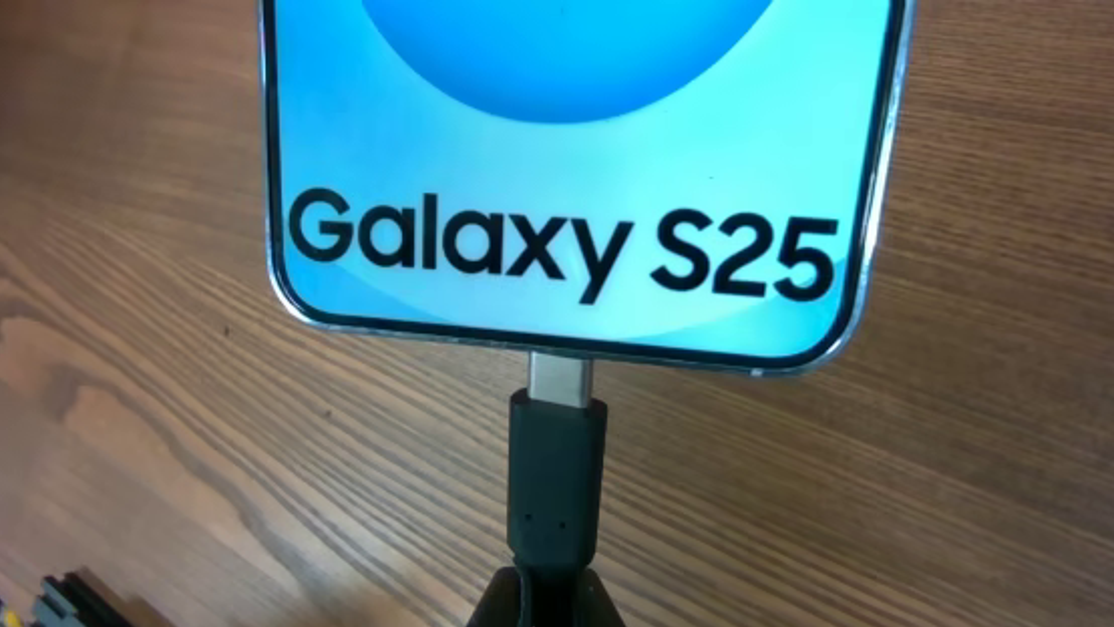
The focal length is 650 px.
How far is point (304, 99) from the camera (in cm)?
7.6
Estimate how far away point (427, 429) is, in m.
0.34
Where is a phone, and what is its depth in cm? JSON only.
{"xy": [580, 171], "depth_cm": 7.2}
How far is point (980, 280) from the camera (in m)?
0.24
